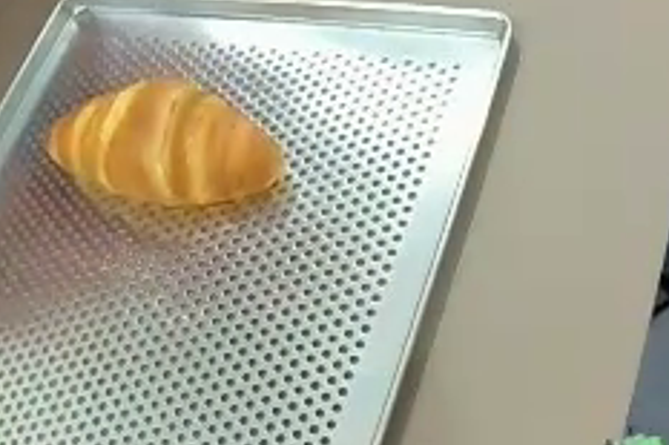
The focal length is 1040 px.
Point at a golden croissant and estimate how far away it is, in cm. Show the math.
Position in the image: (162, 142)
Edge pixels: (165, 78), (165, 205)
Apparent span = 205 - 78 = 127 px
Actual span ≈ 6.7 cm
Distance from the camera = focal length · actual span / apparent span = 1040 · 6.7 / 127 = 54.9 cm
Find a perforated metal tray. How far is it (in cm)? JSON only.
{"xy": [185, 371], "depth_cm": 49.8}
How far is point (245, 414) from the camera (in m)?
0.475
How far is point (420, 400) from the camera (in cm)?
45.1
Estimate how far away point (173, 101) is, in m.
0.535
